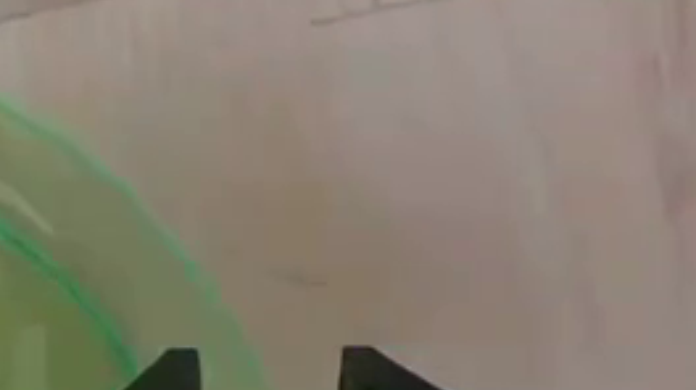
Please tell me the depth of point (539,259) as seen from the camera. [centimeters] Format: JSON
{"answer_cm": 13.4}

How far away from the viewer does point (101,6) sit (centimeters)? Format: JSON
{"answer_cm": 12.0}

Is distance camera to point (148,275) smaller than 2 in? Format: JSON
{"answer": false}

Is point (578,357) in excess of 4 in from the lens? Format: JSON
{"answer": true}

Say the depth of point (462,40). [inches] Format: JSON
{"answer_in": 5.1}

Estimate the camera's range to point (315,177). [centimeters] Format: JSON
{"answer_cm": 12.7}

